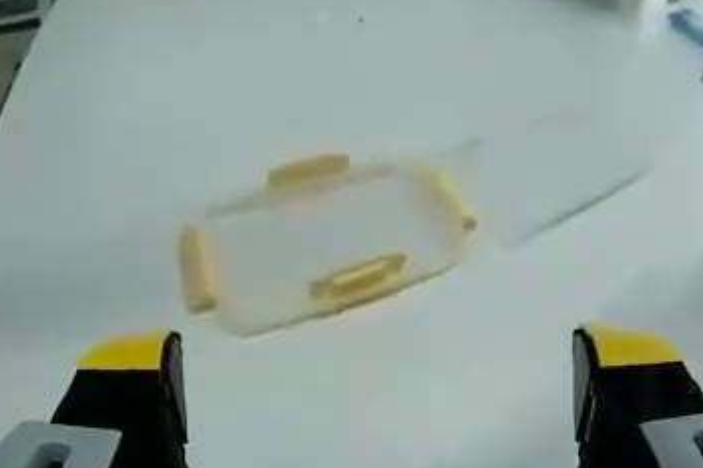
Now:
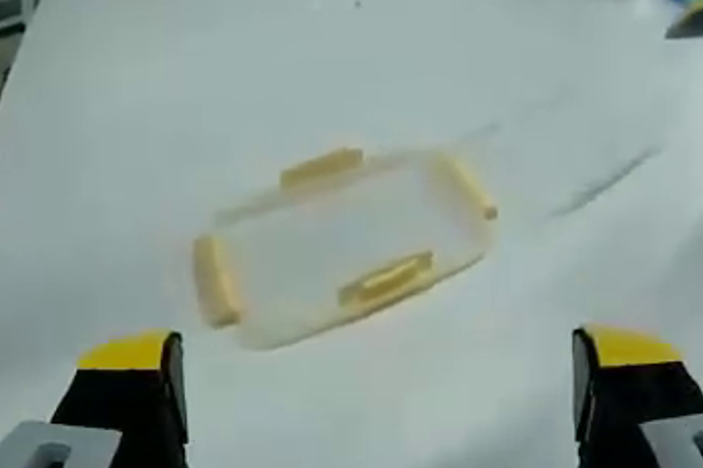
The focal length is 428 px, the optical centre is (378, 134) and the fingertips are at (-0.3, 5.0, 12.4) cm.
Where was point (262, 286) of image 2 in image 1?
[242, 277]
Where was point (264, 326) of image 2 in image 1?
[241, 314]
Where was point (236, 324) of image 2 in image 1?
[213, 310]
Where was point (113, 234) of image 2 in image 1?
[108, 223]
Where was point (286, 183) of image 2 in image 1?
[272, 183]
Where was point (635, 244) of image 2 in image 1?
[615, 261]
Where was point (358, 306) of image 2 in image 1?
[330, 301]
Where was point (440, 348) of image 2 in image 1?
[407, 348]
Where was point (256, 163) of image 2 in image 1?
[246, 163]
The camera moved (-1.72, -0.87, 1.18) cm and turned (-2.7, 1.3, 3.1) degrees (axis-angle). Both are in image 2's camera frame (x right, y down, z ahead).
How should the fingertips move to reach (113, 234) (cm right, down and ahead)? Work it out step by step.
Match in image 1: (108, 223)
Lens distortion: too large to triangulate
Depth by eye ≈ 26.5 cm
Right of the camera ≈ -19.5 cm
Down from the camera ≈ 7.3 cm
From the fingertips = (right, down, depth) - fingertips = (-19.5, 7.3, 26.5) - (-0.3, 5.0, 12.4) = (-19.2, 2.3, 14.1) cm
Between the fingers? no
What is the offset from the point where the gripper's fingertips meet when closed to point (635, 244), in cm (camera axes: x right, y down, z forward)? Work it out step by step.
Match in image 1: (615, 261)
Lens distortion: too large to triangulate
Depth by eye ≈ 27.6 cm
Right of the camera ≈ 19.7 cm
Down from the camera ≈ 8.4 cm
From the fingertips = (right, down, depth) - fingertips = (19.7, 8.4, 27.6) - (-0.3, 5.0, 12.4) = (20.0, 3.4, 15.2) cm
Between the fingers? no
